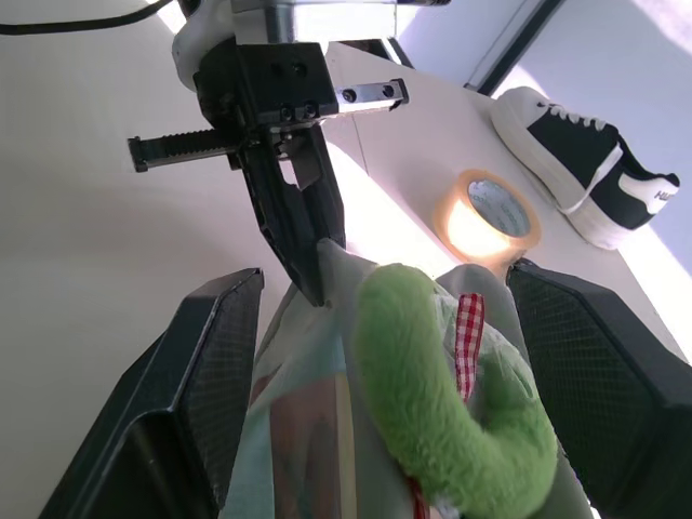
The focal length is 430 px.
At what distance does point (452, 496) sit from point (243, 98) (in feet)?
0.455

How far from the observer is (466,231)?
0.401 metres

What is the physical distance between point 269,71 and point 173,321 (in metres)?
0.116

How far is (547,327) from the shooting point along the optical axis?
8.4 centimetres

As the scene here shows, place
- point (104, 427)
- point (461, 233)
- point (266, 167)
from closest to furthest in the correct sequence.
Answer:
1. point (104, 427)
2. point (266, 167)
3. point (461, 233)

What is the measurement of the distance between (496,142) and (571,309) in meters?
0.613

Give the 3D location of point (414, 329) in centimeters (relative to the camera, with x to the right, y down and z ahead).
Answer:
(1.5, 1.4, 8.7)

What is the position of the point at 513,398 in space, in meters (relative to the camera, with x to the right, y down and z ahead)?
(0.040, 0.032, 0.098)

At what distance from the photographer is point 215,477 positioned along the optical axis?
6.6 centimetres

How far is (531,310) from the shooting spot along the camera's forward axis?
89 mm

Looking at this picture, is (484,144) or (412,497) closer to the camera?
(412,497)

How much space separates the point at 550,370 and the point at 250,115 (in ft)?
0.418

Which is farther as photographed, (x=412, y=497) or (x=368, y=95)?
(x=368, y=95)

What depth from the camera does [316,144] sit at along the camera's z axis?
0.180m

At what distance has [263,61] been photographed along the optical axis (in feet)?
0.504

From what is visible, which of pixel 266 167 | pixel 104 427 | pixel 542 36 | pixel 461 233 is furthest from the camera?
pixel 542 36

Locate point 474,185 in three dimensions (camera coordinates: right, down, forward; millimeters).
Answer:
(138, -76, 439)

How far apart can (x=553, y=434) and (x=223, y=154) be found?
0.153m

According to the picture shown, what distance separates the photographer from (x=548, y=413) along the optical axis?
83 mm

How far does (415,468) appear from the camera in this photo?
8.1 cm

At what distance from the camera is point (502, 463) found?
3.32 inches

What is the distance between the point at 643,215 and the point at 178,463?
643mm

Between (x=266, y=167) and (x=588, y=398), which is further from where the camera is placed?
(x=266, y=167)
